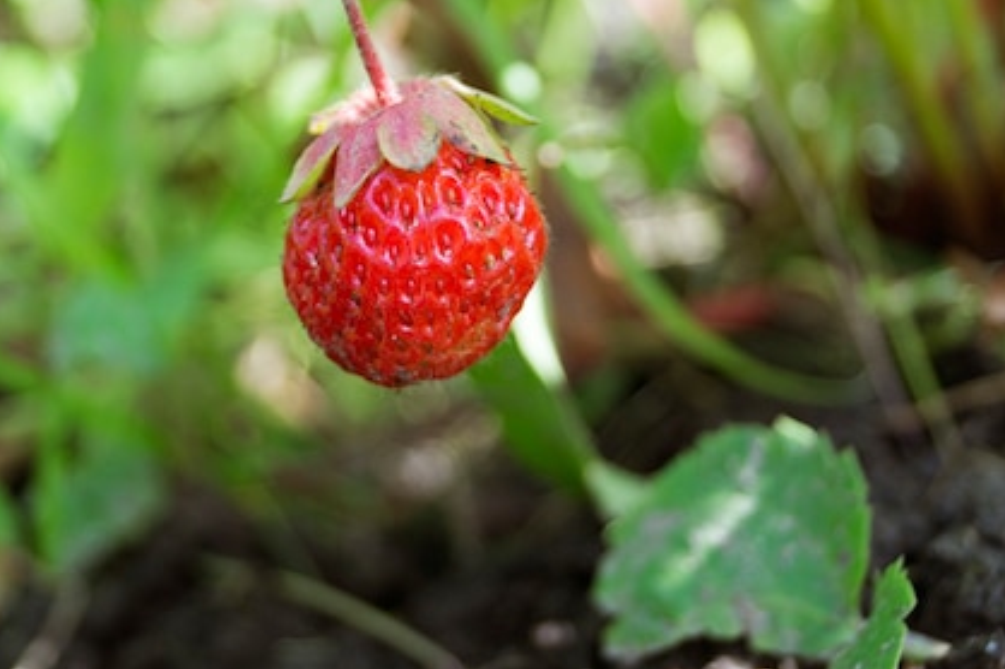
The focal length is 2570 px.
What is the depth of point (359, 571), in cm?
30.7
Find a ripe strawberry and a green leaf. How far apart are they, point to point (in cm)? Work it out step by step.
Ripe strawberry: at (412, 234), depth ≈ 22.9 cm
Green leaf: at (741, 547), depth ≈ 25.1 cm
Difference in the image plane ≈ 4.4 cm
Depth difference = 25.1 - 22.9 = 2.2 cm
Total distance = √(difference in the image plane² + depth difference²) = √(4.4² + 2.2²) = 4.9 cm
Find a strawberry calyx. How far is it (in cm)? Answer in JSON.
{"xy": [400, 135], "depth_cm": 22.9}
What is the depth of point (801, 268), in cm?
33.2
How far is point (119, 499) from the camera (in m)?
0.305
